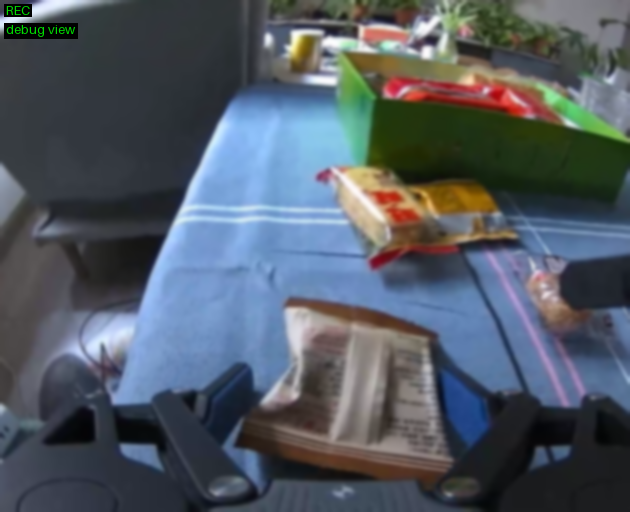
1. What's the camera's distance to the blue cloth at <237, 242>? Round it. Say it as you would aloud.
Nine inches
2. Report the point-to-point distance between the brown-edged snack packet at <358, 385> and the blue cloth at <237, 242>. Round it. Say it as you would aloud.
Five inches
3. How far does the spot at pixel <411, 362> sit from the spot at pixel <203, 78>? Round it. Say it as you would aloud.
Twenty-two inches
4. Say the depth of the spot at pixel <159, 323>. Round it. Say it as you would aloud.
Seven inches
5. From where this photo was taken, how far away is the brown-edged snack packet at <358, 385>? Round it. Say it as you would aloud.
Five inches
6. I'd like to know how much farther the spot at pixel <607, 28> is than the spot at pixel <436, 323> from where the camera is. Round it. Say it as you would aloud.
Seventy-nine inches
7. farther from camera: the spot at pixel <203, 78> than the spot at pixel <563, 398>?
Yes
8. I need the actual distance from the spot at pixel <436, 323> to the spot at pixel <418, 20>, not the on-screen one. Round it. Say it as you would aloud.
Fifty-six inches
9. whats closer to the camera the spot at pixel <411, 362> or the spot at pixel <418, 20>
The spot at pixel <411, 362>
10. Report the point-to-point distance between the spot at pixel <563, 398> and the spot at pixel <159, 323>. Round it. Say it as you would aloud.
Eight inches
